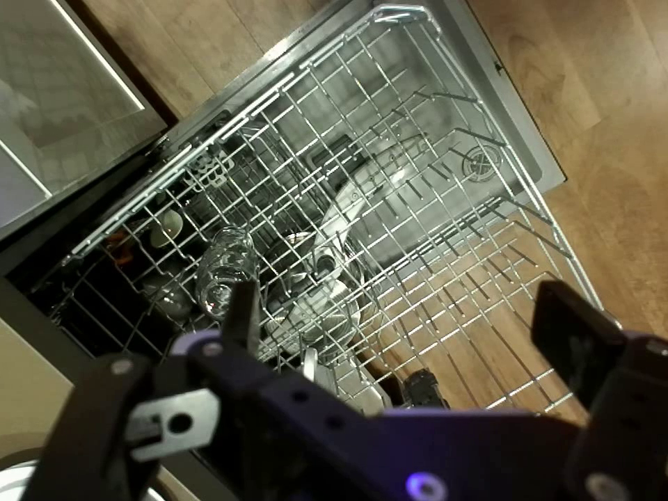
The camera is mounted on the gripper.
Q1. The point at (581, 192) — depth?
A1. 137.8 cm

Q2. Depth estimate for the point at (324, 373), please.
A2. 79.3 cm

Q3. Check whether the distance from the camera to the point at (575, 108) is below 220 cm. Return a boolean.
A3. true

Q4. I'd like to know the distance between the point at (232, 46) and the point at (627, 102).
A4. 96.8 cm

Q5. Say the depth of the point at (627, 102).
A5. 129.9 cm

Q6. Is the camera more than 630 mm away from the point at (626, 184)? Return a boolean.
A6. true

